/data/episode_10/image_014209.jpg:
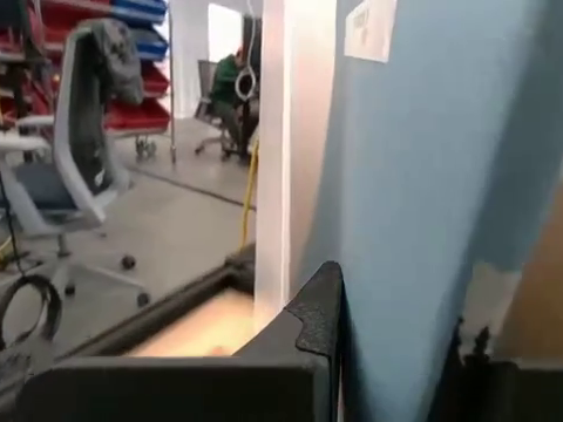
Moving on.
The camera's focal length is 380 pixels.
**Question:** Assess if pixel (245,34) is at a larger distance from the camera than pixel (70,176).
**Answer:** yes

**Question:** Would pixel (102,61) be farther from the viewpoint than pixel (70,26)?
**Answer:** no

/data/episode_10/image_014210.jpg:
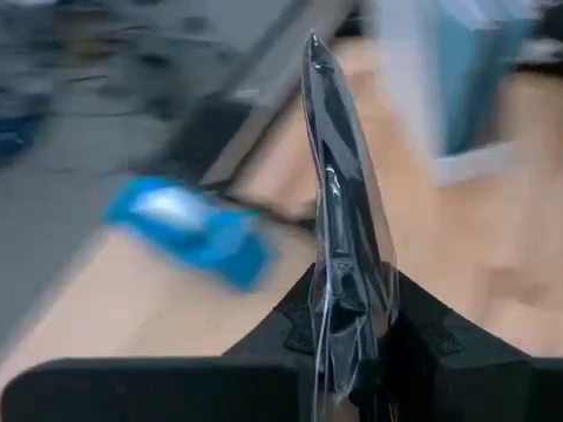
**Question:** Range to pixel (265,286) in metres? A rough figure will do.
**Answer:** ~0.3 m

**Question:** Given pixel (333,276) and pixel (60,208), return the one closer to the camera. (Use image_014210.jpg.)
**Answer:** pixel (333,276)

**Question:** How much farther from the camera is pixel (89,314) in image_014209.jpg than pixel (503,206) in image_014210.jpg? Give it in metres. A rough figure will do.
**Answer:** 1.3 m

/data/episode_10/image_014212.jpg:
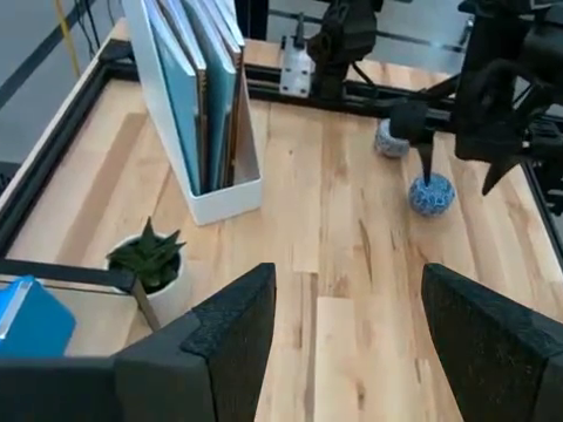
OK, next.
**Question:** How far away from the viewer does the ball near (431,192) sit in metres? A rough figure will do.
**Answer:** ~0.5 m

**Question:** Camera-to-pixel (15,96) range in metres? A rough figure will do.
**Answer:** ~1.8 m

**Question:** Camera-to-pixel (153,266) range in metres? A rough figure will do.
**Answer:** ~0.4 m

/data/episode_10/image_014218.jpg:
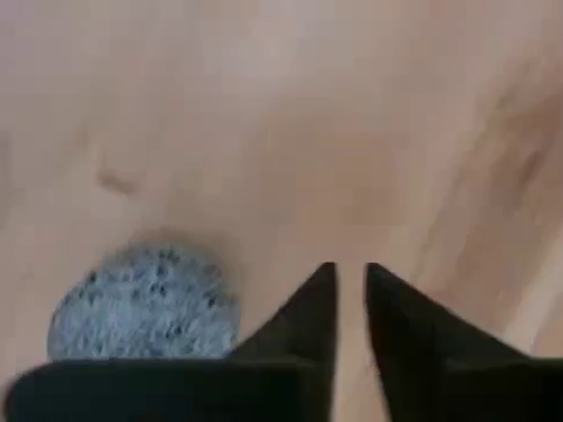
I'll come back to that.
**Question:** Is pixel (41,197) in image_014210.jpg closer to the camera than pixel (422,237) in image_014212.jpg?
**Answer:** no

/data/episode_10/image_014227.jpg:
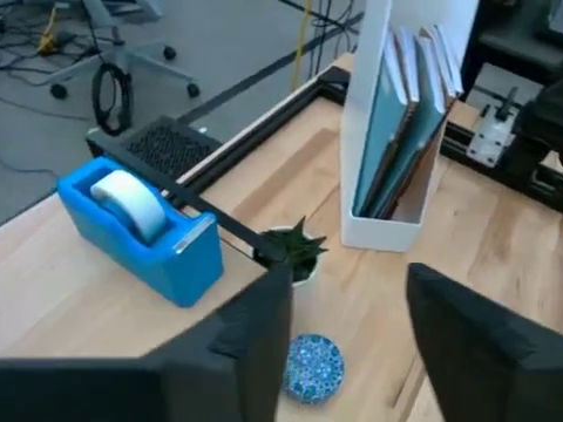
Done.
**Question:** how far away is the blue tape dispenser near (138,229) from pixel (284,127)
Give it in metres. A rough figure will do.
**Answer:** ~0.4 m

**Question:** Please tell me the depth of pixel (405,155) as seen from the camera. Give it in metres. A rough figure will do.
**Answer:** ~0.4 m

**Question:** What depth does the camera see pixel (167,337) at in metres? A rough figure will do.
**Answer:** ~0.3 m

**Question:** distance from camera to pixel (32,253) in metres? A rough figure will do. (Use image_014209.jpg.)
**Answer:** ~2.2 m

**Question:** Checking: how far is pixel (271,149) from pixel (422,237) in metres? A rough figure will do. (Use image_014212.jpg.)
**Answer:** ~0.3 m

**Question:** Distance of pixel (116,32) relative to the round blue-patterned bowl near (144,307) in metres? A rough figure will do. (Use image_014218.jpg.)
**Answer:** ~0.1 m

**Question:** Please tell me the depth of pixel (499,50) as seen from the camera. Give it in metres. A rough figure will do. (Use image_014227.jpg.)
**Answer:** ~0.8 m

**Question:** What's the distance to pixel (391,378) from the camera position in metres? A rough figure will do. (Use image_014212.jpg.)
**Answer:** ~0.4 m

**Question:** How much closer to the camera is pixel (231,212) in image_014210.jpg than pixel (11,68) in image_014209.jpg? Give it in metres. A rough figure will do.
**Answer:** 1.9 m

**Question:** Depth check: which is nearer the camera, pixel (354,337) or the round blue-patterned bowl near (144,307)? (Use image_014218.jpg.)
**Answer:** the round blue-patterned bowl near (144,307)

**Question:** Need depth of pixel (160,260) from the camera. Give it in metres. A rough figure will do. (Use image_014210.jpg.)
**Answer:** ~0.3 m

